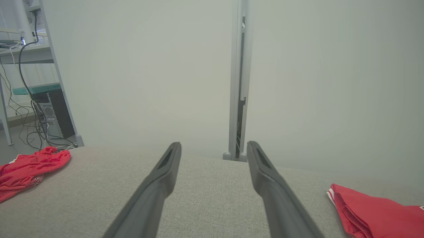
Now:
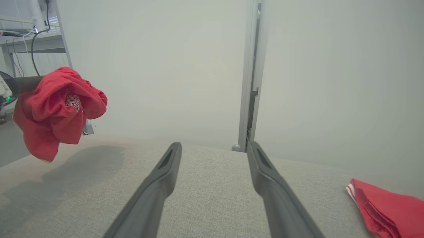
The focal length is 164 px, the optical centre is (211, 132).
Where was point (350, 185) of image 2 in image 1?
[330, 189]
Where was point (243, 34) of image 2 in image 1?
[229, 47]
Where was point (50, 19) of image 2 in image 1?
[38, 30]
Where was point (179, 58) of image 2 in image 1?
[169, 69]
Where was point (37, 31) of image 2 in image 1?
[24, 42]
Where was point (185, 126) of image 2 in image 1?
[176, 135]
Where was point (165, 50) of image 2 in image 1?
[154, 62]
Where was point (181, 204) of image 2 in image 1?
[170, 215]
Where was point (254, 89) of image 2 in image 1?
[242, 98]
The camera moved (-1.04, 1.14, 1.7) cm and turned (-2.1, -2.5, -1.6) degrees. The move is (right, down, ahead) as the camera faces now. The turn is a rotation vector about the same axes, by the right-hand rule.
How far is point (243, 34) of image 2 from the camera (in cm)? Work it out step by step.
Match in image 1: (229, 47)
Lens distortion: small
Without the rotation = (229, 47) rotated by (2.1, 2.5, 1.6) degrees = (239, 39)
Disparity in y = 39 − 34 = 5 px, too small to triangulate
Depth by eye ≈ 58.8 cm
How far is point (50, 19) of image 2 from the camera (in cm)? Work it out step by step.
Match in image 1: (38, 30)
Lens distortion: too large to triangulate
Depth by eye ≈ 103.4 cm
